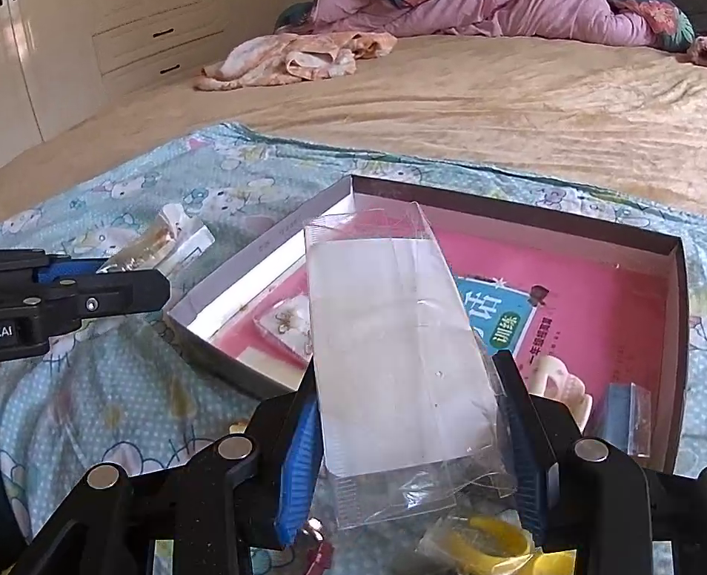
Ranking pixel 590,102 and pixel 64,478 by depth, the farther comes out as pixel 590,102.
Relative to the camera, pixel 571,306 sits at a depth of 29cm.
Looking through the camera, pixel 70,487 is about 24cm away.
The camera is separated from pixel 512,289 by 31cm.
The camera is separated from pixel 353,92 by 81cm.
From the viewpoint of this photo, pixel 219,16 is 218cm away.
